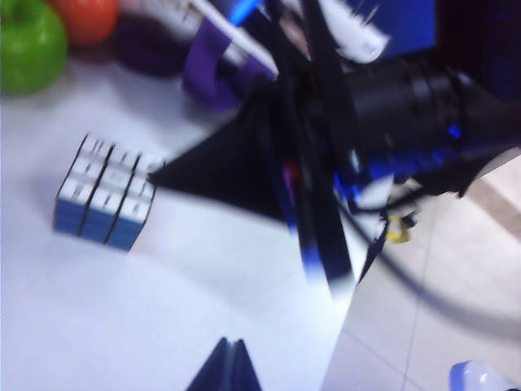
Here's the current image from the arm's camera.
Q1. Report the 3D vector pointing from the gripper's fingertips to the apple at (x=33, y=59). Axes: x right, y down, z forward. Units: cm.
A1. -16.6, -14.1, 18.3

